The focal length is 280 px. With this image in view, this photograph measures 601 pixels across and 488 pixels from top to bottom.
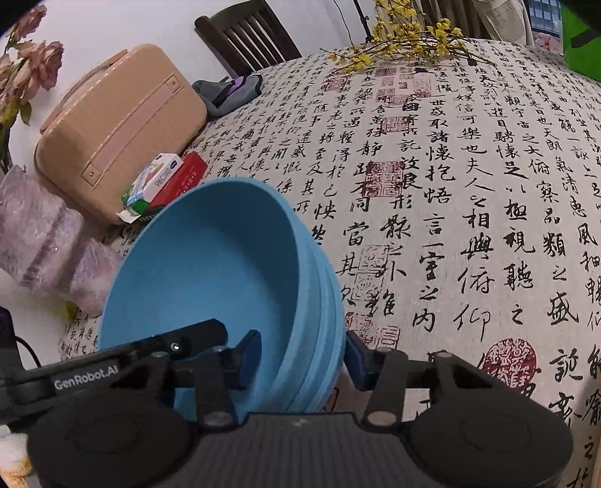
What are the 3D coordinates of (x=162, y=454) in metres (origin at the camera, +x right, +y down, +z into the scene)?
(-0.027, 0.036, 0.041)

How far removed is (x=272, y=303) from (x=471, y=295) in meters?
0.138

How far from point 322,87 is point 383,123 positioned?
188mm

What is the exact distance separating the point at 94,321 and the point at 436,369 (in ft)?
1.566

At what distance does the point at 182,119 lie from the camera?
1.484 ft

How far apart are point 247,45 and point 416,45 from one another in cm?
67.5

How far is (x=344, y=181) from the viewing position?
0.892ft

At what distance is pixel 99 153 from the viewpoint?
1.089 feet

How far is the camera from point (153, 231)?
156 millimetres

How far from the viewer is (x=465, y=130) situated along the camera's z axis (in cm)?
24.2

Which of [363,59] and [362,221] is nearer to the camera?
[362,221]

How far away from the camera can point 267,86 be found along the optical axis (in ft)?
1.667

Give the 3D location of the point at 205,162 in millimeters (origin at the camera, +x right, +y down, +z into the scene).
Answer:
(-161, -182, 424)

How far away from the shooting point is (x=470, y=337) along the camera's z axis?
0.521 ft

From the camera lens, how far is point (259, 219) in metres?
0.141

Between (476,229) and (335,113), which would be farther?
(335,113)

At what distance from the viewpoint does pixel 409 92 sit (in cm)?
31.3

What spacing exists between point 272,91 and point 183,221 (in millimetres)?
463

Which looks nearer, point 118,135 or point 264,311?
point 264,311

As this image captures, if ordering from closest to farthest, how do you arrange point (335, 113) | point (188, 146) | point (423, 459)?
point (423, 459)
point (335, 113)
point (188, 146)

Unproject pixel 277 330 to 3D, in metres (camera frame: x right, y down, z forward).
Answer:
(-0.013, 0.034, 0.156)

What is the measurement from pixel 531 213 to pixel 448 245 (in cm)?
8.8

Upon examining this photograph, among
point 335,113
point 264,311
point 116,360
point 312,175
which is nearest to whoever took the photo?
point 116,360
